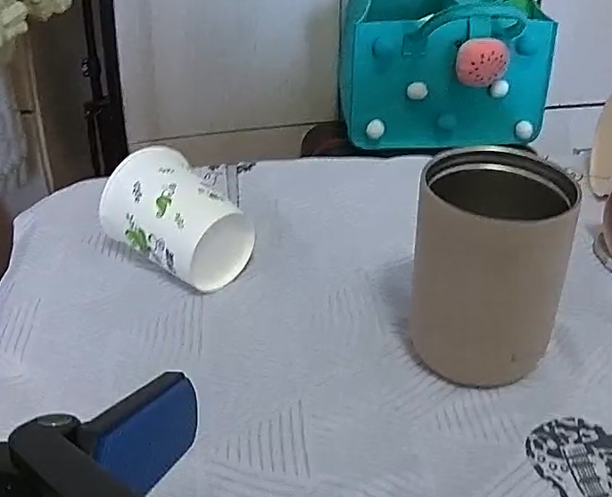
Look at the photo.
- Quick one: depth of the point at x=76, y=258?
A: 641 mm B: 430 mm
- B
- Give me the range from the camera to the point at x=244, y=418.
A: 315 mm B: 596 mm
- A
- Relative to the point at x=491, y=361, how far back does the point at x=299, y=275 sit?
A: 101 mm B: 205 mm
- A
- Find the distance between the point at x=432, y=260 and the camera.
A: 304 mm B: 152 mm
- A
- From this vantage point, how far off is the point at x=169, y=476?
A: 144 mm B: 284 mm
- B
- What is the distance between the camera and the point at x=558, y=148?
A: 1214 mm B: 2062 mm
- A
- what is distance between the point at x=558, y=148 and the point at x=491, y=361
A: 1668 mm B: 1016 mm
- B
